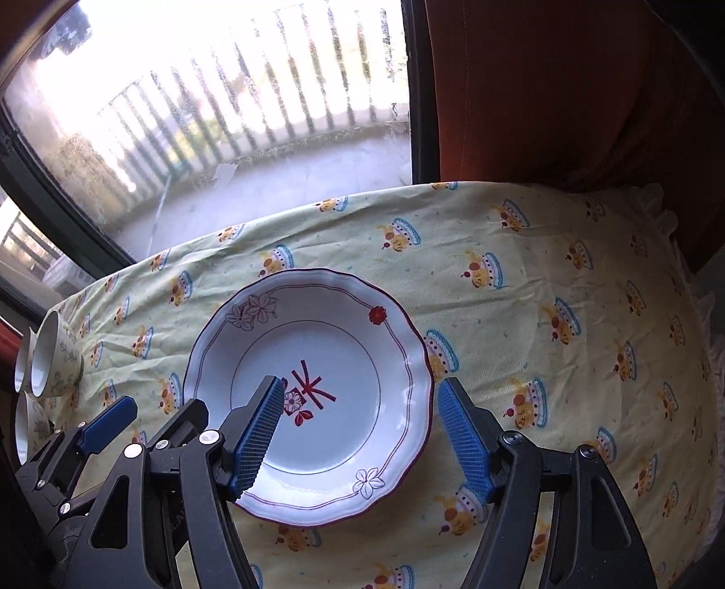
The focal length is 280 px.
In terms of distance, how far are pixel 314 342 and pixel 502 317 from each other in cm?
14.6

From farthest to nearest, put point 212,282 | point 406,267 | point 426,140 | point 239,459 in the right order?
point 426,140 → point 212,282 → point 406,267 → point 239,459

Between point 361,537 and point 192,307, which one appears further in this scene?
point 192,307

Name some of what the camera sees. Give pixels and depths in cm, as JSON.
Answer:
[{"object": "yellow printed tablecloth", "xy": [543, 272], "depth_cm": 20.7}]

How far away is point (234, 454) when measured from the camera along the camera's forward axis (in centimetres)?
6.9

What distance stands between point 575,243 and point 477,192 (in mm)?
116

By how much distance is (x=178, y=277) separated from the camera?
10.42 inches

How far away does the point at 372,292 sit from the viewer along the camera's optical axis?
0.615ft

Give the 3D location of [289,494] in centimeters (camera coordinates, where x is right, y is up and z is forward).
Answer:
(-4.5, -11.8, 14.7)

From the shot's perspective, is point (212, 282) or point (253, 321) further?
point (212, 282)

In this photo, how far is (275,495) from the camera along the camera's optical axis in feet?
0.475

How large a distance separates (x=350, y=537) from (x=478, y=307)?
0.642ft

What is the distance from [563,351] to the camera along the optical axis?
0.578 ft

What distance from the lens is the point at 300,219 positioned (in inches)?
10.57

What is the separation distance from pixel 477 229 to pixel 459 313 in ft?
0.295

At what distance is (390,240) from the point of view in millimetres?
245

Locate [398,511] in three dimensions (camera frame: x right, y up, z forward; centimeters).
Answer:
(2.5, -13.3, 14.9)

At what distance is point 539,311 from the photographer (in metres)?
0.193
